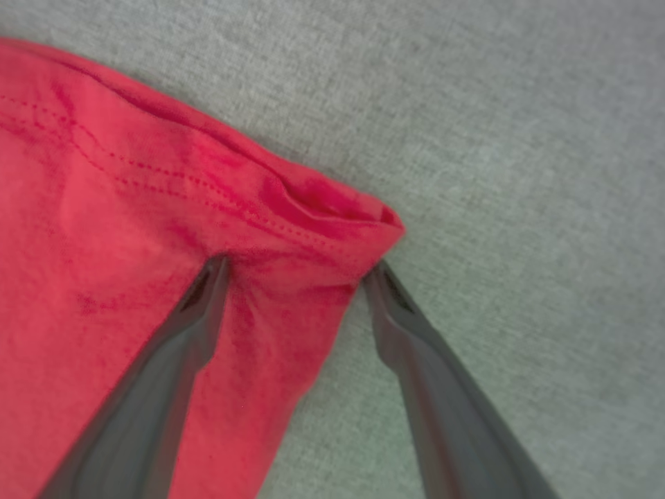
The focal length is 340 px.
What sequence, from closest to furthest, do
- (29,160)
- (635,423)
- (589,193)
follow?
(29,160)
(589,193)
(635,423)

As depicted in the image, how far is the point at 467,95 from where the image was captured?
110 mm

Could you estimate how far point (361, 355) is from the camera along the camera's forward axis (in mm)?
120

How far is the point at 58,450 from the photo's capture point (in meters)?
0.106

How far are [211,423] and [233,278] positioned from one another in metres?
0.055

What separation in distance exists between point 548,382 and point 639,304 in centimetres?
4.6

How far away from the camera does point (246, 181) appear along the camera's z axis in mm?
97

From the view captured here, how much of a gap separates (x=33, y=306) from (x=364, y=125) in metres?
0.125

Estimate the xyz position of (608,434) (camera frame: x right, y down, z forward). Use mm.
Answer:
(118, 79, 153)

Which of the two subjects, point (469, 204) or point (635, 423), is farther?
point (635, 423)

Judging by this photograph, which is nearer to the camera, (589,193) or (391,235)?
(391,235)

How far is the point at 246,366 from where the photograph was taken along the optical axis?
0.371 feet

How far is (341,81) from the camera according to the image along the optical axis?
0.335 feet

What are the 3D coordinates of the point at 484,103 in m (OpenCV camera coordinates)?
(0.048, -0.046, 0.111)

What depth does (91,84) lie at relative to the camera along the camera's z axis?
0.088 meters

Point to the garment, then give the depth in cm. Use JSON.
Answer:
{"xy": [332, 215], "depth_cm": 10.3}

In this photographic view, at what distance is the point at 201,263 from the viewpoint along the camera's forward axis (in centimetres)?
10.4

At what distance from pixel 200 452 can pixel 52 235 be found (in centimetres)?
9.2
